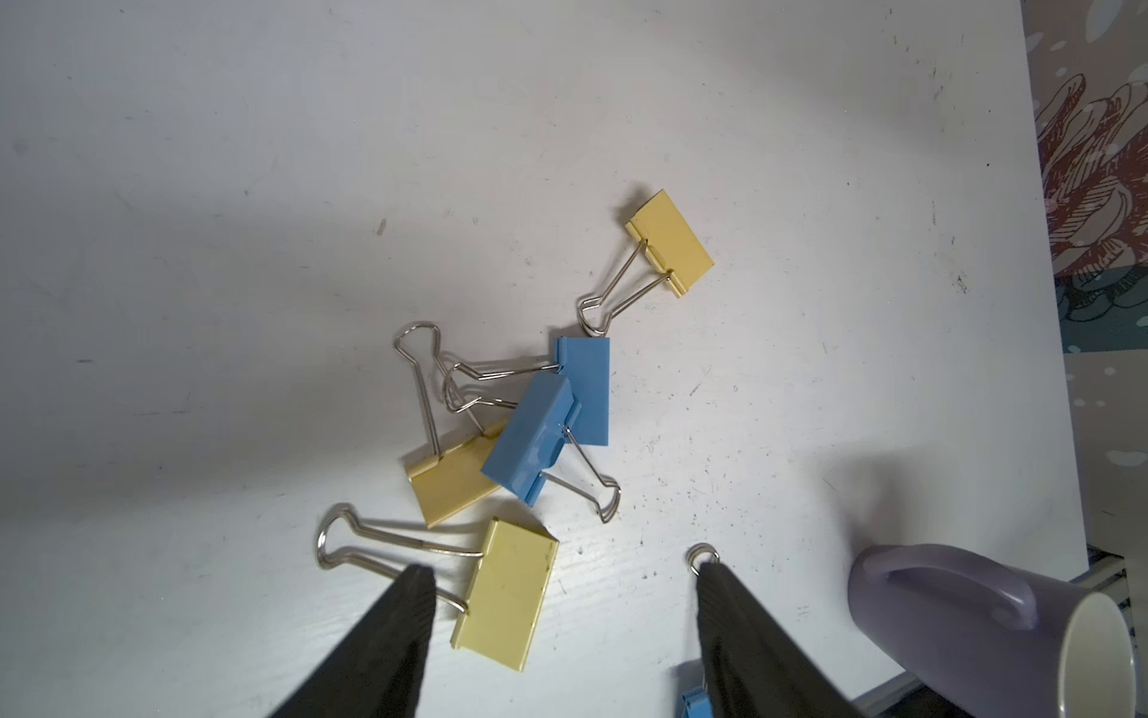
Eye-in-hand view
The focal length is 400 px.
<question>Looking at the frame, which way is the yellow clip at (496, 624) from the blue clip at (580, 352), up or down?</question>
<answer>down</answer>
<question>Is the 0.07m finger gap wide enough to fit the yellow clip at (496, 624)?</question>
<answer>yes</answer>
